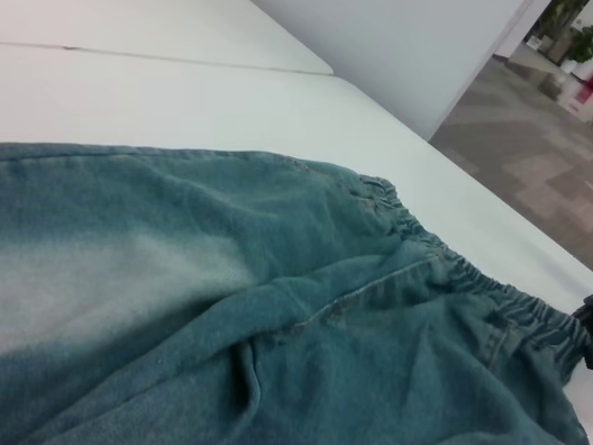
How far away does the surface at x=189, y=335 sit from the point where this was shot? 11.5 inches
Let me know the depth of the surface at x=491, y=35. 35.7 inches
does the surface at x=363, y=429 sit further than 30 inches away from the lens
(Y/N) N
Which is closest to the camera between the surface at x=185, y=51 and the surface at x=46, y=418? the surface at x=46, y=418
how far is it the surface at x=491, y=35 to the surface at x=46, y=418 31.7 inches
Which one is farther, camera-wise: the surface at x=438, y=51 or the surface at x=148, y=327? the surface at x=438, y=51
